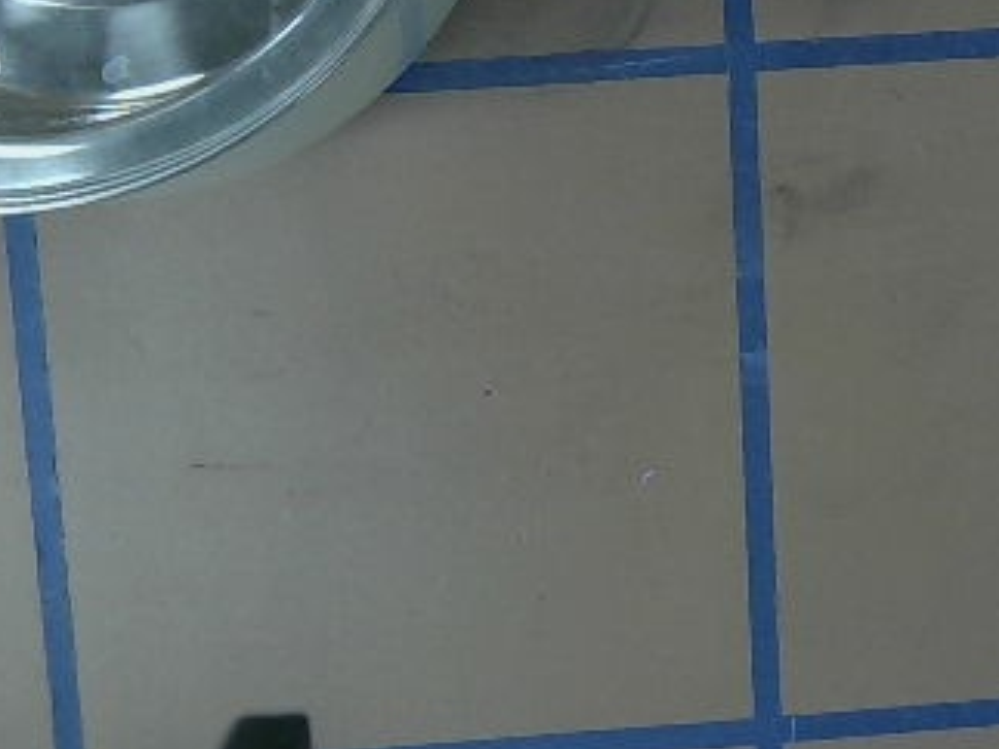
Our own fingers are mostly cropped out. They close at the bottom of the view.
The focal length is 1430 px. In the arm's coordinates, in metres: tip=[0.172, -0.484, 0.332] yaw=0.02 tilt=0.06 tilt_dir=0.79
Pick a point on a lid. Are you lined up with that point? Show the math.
Lid: at (38, 26)
Where the gripper would land: (627, 326)
Offset right in the picture ≈ -0.167 m
Offset up in the picture ≈ 0.099 m
Picture right, in the arm's axes = (cos(yaw), sin(yaw)) = (cos(0.02), sin(0.02)) = (1.000, 0.020)
Picture up, in the arm's axes = (-sin(yaw), cos(yaw)) = (-0.020, 1.000)
Move = offset right × picture right + offset up × picture up = -0.167 × (1.000, 0.020) + 0.099 × (-0.020, 1.000) = (-0.169, 0.096) m
New position = tip + move = (0.172, -0.484) + (-0.169, 0.096) = (0.003, -0.388) m
Length of the move = √((-0.169)² + 0.096²) = 0.194 m
Lined up (within 0.02 m)? 0.194 ≥ 0.02, so no
